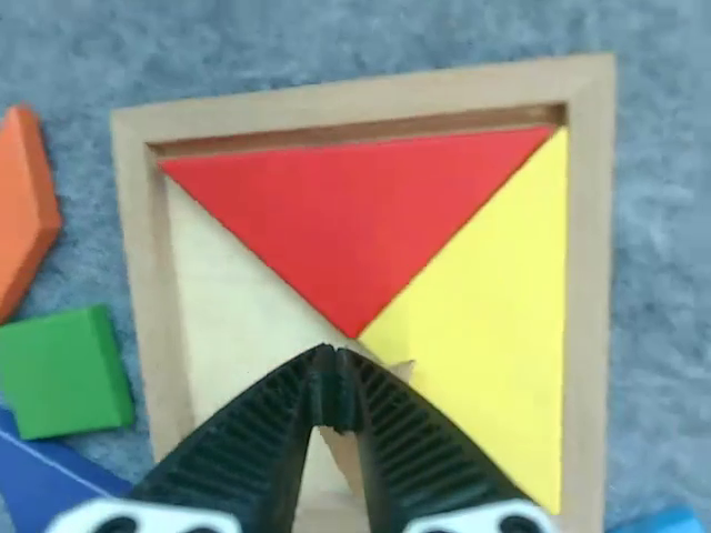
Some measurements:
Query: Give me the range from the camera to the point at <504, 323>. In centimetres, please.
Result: Around 11.6 cm.
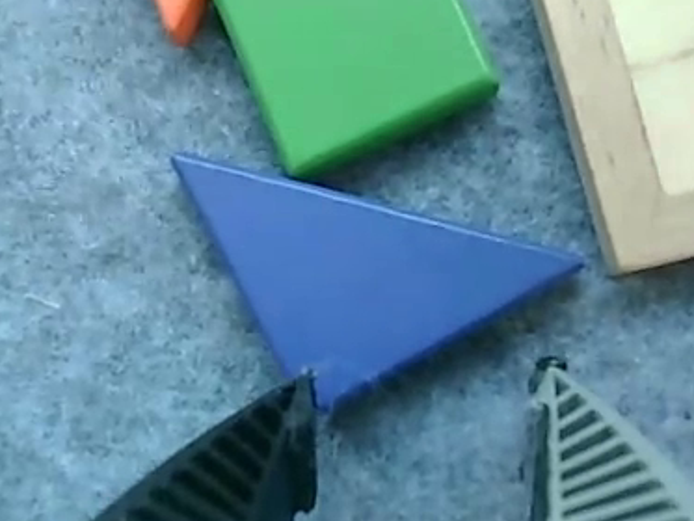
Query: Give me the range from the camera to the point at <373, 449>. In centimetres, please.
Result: Around 13.0 cm.
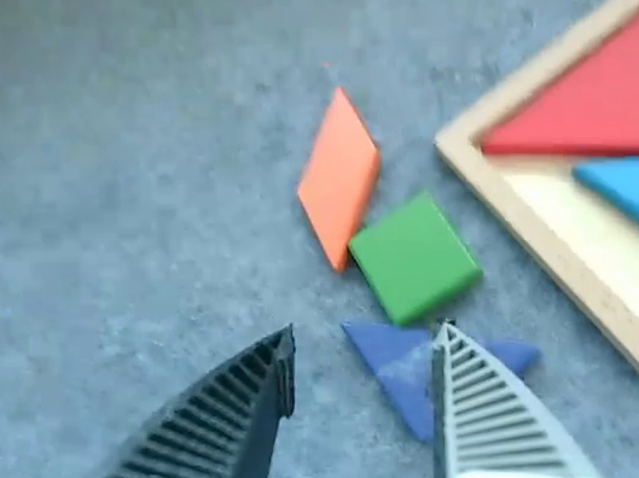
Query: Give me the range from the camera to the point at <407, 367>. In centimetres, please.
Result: Around 18.0 cm.
